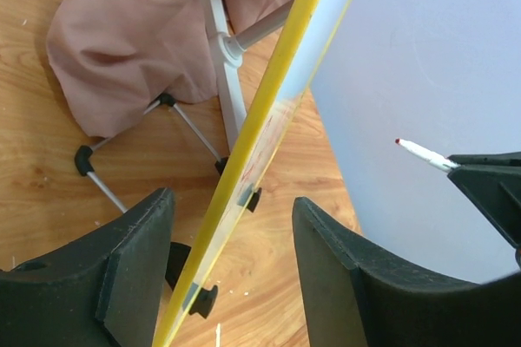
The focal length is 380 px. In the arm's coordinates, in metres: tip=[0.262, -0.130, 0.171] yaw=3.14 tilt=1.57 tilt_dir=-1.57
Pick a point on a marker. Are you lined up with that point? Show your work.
Marker: at (434, 159)
Going straight down, the gripper lands at: (225, 203)
Offset right in the image ≈ 0.172 m
Offset up in the image ≈ 0.101 m
Image right, in the arm's axes = (cos(yaw), sin(yaw)) = (cos(3.14), sin(3.14)) = (-1.000, 0.002)
Image up, in the arm's axes = (-sin(yaw), cos(yaw)) = (-0.002, -1.000)
Move = offset right × image right + offset up × image up = 0.172 × (-1.000, 0.002) + 0.101 × (-0.002, -1.000) = (-0.172, -0.101) m
Target = tip + move = (0.262, -0.130) + (-0.172, -0.101) = (0.090, -0.231) m
Length of the move = √((-0.172)² + (-0.101)²) = 0.199 m
Lined up (within 0.02 m)? 0.199 ≥ 0.02, so no
